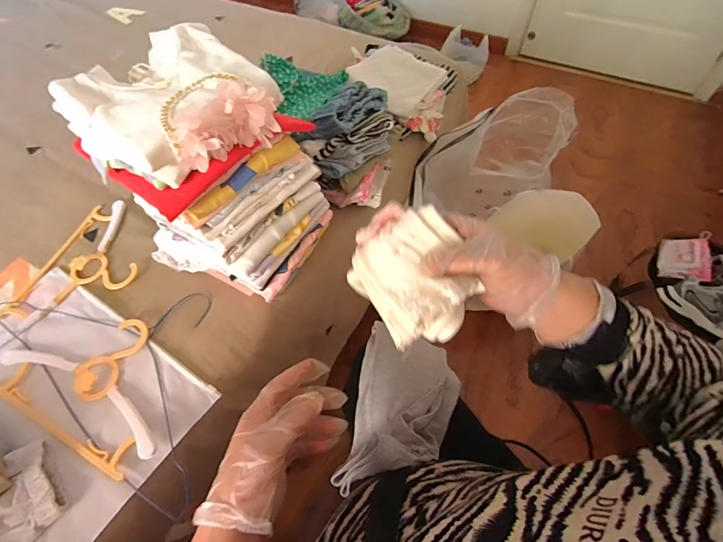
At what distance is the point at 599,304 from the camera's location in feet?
1.104

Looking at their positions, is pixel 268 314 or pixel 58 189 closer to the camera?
pixel 268 314

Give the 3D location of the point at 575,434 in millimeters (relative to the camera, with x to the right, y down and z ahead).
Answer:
(516, 394, 882)

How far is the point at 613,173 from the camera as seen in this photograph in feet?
4.601

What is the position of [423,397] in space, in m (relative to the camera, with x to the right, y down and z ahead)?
(0.085, 0.175, 0.503)

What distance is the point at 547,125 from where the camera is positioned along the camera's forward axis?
1.042 m

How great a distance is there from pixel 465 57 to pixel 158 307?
173.0 cm

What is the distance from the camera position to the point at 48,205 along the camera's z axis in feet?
2.148

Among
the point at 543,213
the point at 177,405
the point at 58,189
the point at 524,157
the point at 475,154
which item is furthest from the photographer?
the point at 524,157

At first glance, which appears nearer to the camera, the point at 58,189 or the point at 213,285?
the point at 213,285

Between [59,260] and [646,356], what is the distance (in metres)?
0.792

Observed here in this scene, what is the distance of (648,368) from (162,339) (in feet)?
1.852

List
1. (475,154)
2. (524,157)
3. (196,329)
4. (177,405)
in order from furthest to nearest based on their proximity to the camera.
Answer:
(524,157), (475,154), (196,329), (177,405)

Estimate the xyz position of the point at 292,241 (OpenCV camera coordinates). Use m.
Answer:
(-0.095, -0.040, 0.505)

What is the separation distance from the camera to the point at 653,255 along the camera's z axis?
93.8 centimetres

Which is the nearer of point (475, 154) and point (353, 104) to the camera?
point (353, 104)

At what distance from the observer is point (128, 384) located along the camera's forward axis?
1.545 feet

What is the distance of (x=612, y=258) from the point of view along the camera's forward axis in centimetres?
124.6

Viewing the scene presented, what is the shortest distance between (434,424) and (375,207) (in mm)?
353

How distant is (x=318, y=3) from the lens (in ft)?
6.609

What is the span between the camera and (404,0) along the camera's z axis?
7.619ft

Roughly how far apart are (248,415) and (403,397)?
230mm

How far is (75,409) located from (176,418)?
0.127m
